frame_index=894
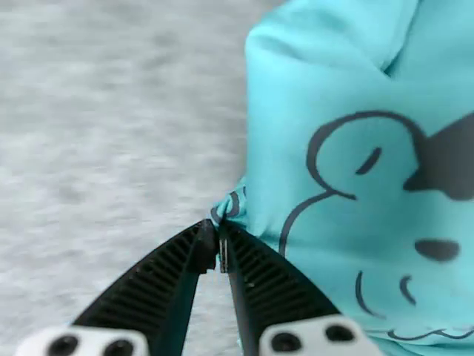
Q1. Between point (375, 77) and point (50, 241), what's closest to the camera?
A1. point (375, 77)

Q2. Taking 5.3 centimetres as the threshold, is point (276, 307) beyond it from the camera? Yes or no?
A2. Yes.

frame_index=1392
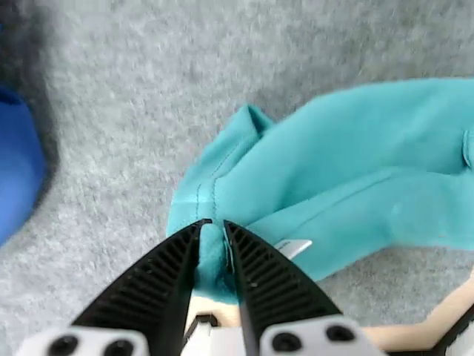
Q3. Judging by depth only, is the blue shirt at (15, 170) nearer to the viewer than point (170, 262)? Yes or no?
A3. No.

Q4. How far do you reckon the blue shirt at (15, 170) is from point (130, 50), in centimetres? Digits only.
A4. 10.2

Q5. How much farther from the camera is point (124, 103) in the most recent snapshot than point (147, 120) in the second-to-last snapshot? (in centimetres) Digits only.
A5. 8.9

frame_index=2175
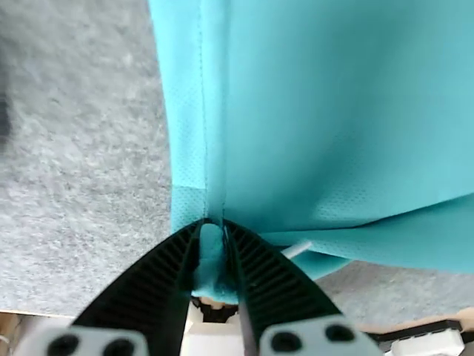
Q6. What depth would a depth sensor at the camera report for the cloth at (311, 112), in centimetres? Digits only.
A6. 11.6

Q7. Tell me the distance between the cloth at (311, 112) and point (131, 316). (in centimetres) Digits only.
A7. 8.3

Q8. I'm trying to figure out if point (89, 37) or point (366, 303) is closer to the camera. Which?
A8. point (89, 37)

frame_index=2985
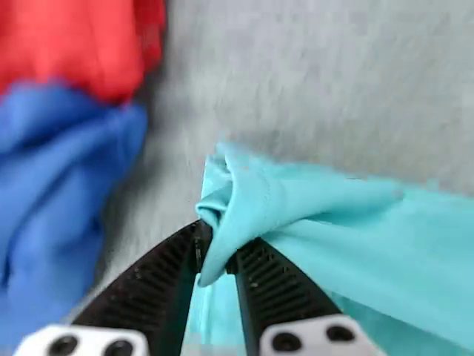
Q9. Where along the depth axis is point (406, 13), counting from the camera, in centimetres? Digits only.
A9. 23.9

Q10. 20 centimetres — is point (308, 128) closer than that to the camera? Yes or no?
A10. No.

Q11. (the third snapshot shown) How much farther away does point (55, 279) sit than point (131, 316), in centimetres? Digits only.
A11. 15.3

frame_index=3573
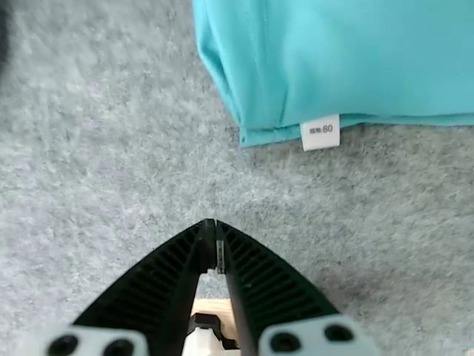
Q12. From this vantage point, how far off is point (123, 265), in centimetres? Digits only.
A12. 18.4

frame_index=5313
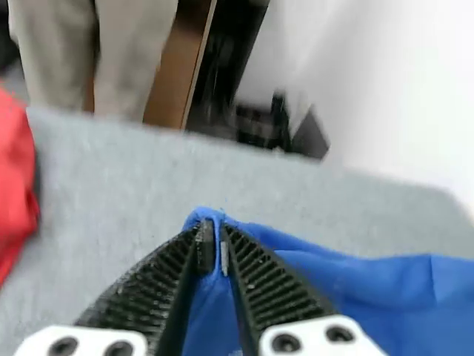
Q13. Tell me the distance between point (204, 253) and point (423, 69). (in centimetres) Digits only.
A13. 87.1

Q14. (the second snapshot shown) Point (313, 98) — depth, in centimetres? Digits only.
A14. 21.7

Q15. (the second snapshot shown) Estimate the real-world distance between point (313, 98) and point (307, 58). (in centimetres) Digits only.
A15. 2.5

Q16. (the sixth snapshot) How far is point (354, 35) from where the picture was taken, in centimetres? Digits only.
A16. 106.5

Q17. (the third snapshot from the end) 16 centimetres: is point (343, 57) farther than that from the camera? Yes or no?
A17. Yes.

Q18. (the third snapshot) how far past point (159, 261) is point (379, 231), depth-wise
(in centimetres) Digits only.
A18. 4.4

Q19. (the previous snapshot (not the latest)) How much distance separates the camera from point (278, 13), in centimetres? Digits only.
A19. 10.6

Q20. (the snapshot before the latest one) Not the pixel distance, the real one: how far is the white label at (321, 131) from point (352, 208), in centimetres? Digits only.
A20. 5.0

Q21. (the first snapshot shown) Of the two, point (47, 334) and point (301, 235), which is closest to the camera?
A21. point (47, 334)

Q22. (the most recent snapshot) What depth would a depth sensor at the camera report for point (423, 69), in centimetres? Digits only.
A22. 79.9

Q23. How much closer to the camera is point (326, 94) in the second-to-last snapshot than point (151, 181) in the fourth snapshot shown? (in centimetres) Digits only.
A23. 12.4

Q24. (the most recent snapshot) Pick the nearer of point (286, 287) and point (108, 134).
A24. point (286, 287)

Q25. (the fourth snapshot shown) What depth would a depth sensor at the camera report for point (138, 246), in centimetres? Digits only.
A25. 24.5

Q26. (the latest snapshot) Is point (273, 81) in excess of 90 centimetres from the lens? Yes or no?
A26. Yes.

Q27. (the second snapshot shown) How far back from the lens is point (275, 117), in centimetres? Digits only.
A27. 22.2

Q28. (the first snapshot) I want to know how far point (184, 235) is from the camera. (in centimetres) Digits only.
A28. 12.2

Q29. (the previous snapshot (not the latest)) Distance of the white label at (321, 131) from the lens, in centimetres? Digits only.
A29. 13.9

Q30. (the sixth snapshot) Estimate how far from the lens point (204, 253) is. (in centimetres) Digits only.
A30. 12.3

